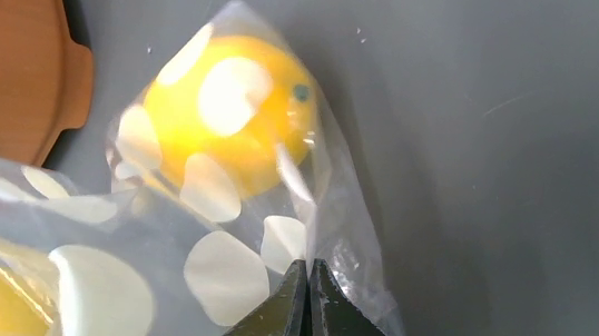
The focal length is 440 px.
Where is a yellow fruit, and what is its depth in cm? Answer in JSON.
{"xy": [245, 99], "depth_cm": 16.2}
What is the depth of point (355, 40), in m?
0.185
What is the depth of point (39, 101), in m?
0.332
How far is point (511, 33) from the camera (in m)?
0.144
